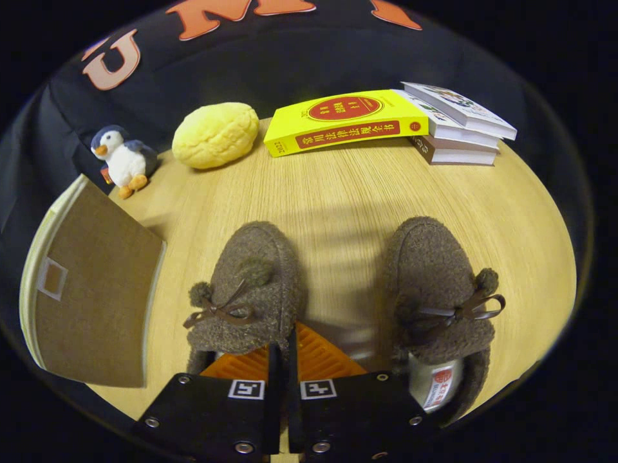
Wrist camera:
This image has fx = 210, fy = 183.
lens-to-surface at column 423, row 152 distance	26.7 cm
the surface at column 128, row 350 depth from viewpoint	13.0 cm
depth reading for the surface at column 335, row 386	5.9 cm
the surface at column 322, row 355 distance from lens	9.3 cm
